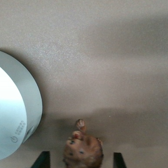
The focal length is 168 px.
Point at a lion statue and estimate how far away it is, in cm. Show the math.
Pixel: (82, 159)
Edge pixels: (63, 158), (100, 167)
Span in pixels = √((100 − 63)² + (167 − 158)²) = 38 px
Real span ≈ 3.0 cm
Distance = focal length × real span ÷ span in pixels = 168 × 3.0 ÷ 38 = 13.3 cm
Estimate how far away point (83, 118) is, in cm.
18.6
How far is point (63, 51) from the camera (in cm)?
16.7
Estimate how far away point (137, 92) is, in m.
0.170
